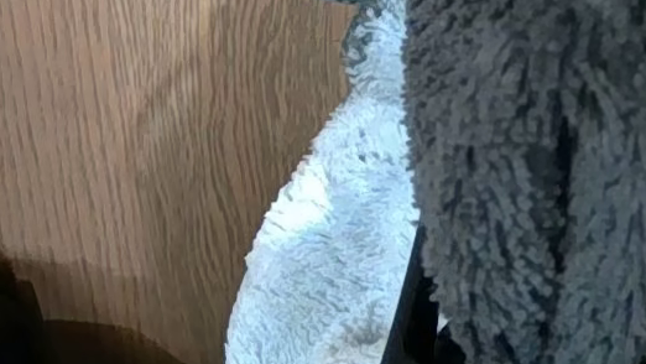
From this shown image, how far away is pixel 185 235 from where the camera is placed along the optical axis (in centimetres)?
49.7

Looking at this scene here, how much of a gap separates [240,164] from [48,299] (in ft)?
0.581

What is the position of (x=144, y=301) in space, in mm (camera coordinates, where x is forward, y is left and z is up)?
(529, 109, -75)

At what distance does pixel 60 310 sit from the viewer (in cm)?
55.2

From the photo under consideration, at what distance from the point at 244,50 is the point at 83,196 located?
0.145 m

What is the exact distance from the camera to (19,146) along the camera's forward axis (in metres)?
0.503

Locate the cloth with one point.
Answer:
(558, 19)

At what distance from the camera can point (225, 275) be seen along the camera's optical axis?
0.505m

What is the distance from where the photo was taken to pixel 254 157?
45.9cm

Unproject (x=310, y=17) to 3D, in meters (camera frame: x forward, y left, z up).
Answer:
(0.417, 0.005, 0.085)

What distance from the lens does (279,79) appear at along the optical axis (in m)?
0.436

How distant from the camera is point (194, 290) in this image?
1.693 ft

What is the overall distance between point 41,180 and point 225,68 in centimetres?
14.6

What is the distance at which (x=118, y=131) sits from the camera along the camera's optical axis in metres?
0.478
